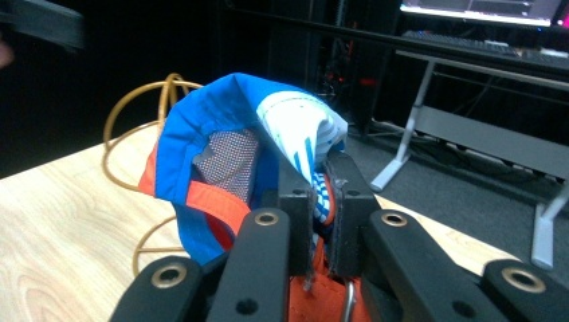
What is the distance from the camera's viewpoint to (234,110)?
135mm

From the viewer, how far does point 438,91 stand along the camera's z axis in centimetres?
169.8

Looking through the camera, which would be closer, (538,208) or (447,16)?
(447,16)

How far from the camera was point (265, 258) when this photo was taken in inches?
2.37

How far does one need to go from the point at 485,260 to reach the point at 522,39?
138.4 centimetres

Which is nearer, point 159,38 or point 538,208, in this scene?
point 159,38

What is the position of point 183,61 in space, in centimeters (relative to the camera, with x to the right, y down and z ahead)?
(-51.7, -51.2, 149.4)

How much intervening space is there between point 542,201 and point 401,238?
2108mm

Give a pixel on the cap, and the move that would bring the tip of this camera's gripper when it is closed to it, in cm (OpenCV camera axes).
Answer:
(222, 126), offset (-3.9, -2.3, 3.2)

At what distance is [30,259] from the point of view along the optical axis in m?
0.391

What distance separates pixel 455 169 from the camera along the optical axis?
183.9 cm

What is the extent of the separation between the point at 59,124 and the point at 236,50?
3.025 ft

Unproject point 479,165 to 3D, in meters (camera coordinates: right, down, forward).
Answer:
(1.257, 0.032, 1.860)

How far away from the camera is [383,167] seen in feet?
5.872

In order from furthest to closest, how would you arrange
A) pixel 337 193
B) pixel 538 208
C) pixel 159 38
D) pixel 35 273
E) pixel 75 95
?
pixel 538 208, pixel 159 38, pixel 75 95, pixel 35 273, pixel 337 193

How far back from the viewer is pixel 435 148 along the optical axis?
1.994 metres

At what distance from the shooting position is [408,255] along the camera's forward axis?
0.060 meters

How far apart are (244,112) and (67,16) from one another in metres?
0.172
